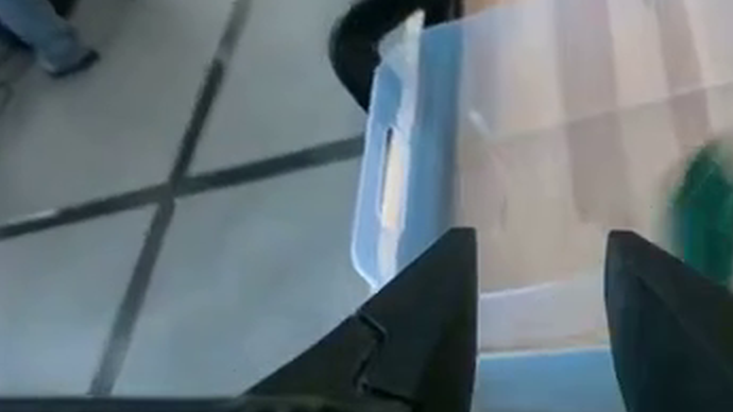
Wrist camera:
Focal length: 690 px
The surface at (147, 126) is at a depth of 242 centimeters.
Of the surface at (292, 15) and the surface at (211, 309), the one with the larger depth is the surface at (292, 15).
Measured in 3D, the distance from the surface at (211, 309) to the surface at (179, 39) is 131 centimeters.
